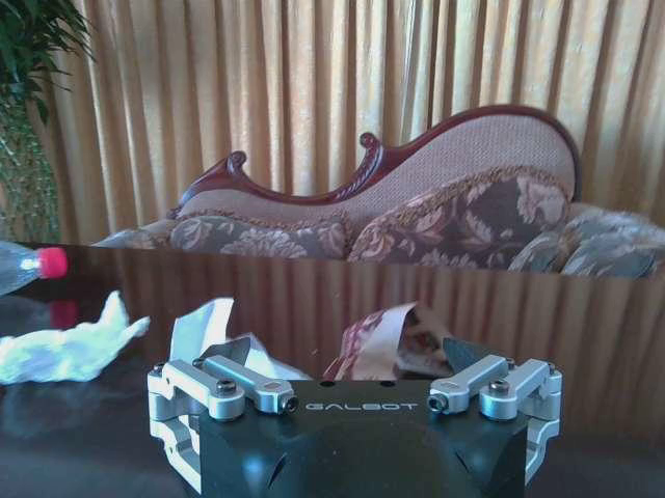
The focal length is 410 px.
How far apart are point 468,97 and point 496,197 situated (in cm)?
93.8

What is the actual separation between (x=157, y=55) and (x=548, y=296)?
7.841 ft

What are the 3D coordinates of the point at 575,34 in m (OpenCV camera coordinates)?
(1.143, -1.006, 1.868)

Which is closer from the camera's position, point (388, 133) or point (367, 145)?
point (367, 145)

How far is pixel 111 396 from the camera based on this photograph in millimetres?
257

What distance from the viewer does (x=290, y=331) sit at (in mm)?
339

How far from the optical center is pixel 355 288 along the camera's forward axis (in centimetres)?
42.9

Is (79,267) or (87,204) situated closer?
(79,267)

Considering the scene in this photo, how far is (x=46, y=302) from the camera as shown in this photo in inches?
15.54

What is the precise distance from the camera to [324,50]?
203.8 centimetres

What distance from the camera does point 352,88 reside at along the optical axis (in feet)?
6.80

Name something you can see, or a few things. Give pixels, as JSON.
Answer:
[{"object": "wrapper", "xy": [384, 336]}]

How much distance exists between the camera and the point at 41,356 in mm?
262

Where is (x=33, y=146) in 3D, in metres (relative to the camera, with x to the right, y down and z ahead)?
(-1.303, -0.464, 1.782)

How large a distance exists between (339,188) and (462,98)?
2.850 ft

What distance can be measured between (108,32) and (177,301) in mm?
2415

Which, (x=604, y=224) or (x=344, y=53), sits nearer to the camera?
(x=604, y=224)

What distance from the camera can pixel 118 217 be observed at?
246.4cm
